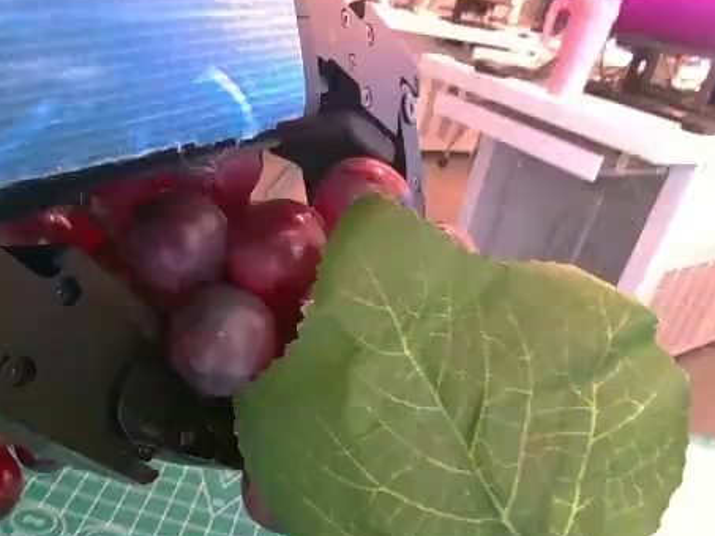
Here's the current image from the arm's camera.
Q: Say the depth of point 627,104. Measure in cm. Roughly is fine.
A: 155cm
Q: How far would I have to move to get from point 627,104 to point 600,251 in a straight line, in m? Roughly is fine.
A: 0.36m
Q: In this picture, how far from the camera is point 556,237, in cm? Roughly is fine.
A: 164cm
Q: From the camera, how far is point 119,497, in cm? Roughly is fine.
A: 25cm
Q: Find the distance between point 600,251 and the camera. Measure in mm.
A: 1568mm
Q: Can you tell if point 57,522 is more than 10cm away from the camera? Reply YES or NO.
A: YES
